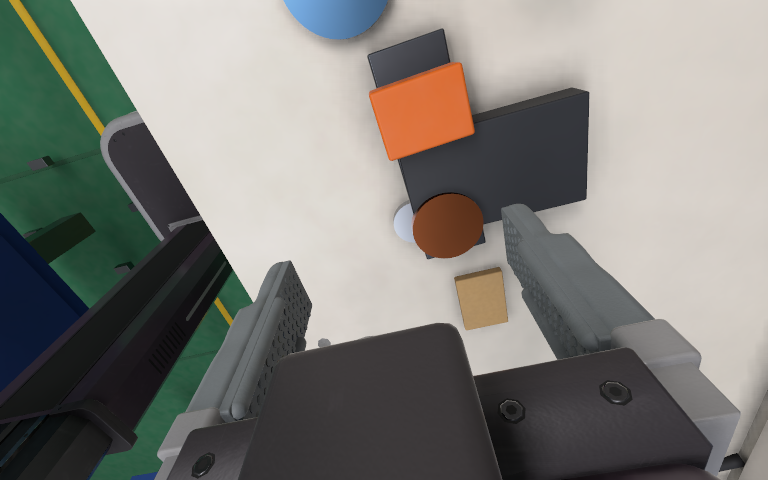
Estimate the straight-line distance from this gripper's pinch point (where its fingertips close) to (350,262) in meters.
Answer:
0.28

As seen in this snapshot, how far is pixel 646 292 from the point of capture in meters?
0.47

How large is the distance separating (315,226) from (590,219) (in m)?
0.33

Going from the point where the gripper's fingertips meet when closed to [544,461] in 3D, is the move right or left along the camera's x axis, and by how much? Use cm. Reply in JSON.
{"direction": "right", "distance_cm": 1.8}

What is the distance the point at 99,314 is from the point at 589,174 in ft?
2.92

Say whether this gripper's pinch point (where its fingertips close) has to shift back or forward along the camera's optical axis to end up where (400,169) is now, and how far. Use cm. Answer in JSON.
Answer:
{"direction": "forward", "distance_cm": 19.3}

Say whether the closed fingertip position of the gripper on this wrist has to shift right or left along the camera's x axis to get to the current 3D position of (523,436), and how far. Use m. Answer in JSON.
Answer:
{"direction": "right", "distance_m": 0.016}

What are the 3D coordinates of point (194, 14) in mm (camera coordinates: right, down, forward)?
(-166, -198, 302)

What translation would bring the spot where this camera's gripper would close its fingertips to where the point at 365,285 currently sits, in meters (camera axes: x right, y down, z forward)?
(-0.032, 0.051, 0.298)

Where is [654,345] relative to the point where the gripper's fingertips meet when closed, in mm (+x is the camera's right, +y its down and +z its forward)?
(51, 13, -84)

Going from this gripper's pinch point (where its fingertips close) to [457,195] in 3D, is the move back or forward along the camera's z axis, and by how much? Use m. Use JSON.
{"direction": "forward", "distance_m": 0.194}

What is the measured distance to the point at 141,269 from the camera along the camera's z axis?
2.746ft

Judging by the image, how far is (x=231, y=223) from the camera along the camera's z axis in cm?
40.6

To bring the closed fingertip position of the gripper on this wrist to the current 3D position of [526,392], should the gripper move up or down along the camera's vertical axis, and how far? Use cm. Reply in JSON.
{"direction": "down", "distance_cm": 1.9}

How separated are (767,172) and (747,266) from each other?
13.6cm

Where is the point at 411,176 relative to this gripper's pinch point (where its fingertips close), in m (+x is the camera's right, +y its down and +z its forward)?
(0.021, -0.073, 0.188)

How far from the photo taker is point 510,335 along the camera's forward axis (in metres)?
0.51

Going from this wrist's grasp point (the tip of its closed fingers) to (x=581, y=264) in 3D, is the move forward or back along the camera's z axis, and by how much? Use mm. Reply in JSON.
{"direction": "back", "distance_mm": 55}

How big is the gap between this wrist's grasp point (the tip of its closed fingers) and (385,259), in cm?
27.8

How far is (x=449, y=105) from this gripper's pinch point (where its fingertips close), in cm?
18.8
